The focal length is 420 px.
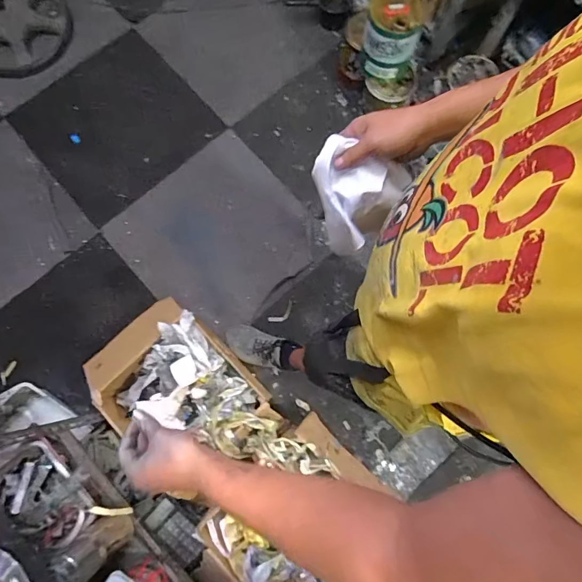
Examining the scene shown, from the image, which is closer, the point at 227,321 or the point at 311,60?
the point at 227,321

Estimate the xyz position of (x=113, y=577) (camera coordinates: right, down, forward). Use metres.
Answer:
(-0.249, 0.403, 0.587)

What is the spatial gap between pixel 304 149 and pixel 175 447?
1278mm

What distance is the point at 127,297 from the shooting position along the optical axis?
1415 mm

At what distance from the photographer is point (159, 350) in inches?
45.55

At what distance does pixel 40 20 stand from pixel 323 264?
1.399 meters

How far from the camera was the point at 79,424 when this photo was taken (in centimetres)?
105.2

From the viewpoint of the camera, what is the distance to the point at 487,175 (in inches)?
12.74

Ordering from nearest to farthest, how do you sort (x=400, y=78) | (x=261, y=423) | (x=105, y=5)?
(x=261, y=423) < (x=400, y=78) < (x=105, y=5)

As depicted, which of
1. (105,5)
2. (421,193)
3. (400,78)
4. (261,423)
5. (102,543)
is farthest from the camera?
(105,5)

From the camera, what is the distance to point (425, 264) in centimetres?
35.8

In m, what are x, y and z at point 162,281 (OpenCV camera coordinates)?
(-0.440, -0.032, 1.432)

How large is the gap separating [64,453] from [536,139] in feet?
3.335

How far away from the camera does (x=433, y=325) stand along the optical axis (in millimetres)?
330

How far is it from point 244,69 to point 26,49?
81.1 cm

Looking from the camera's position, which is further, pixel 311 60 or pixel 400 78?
pixel 311 60

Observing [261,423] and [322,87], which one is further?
[322,87]

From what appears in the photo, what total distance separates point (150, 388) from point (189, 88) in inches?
45.54

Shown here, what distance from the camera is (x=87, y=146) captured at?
4.975 feet

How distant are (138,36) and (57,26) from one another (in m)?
0.321

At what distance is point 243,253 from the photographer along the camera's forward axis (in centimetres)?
147.3

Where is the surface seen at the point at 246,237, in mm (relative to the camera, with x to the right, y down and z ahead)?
(-158, -188, 1479)

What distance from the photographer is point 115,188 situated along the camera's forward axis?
1502 millimetres
